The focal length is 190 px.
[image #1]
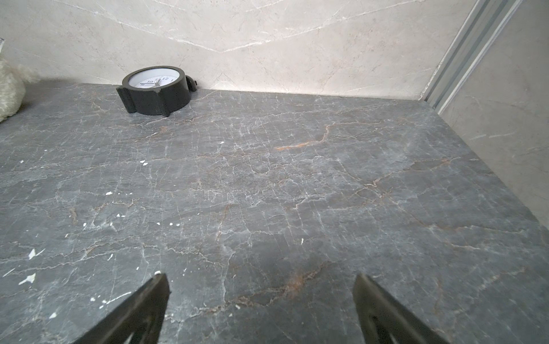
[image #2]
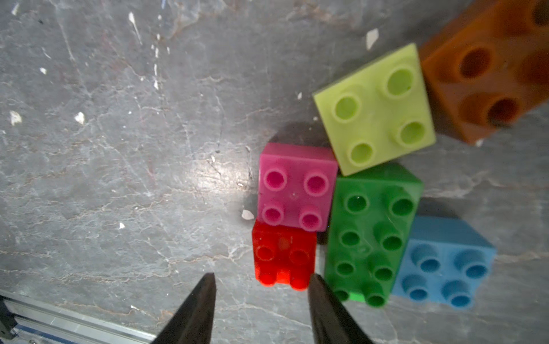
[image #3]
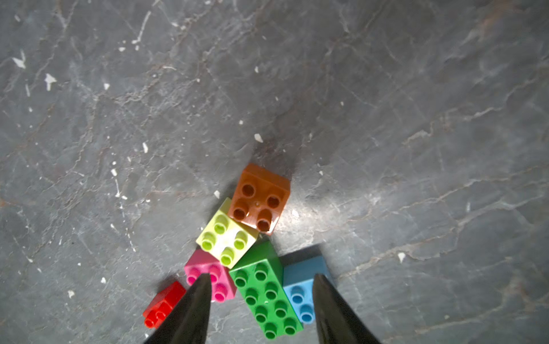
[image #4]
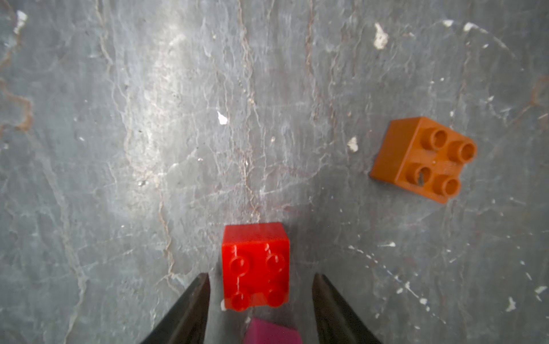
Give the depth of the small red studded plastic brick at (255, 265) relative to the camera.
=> 8.7cm
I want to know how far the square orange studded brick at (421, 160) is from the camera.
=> 9.2cm
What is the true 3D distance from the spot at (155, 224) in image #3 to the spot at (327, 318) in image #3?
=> 14.6cm
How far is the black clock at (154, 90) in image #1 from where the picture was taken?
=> 30.3cm
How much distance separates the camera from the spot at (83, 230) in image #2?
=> 15.2cm
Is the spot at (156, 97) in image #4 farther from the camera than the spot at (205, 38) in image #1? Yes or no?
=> No
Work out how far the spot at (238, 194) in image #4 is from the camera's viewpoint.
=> 10.4cm
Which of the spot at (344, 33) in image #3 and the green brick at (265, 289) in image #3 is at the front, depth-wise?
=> The spot at (344, 33) in image #3
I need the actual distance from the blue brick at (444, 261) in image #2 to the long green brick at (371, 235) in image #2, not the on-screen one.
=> 3.3cm
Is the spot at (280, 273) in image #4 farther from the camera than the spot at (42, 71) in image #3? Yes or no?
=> No
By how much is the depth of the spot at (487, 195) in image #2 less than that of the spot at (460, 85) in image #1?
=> 23.8cm
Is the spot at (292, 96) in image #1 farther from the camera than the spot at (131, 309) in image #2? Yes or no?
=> Yes
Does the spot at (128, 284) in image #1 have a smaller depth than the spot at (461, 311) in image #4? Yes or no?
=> No
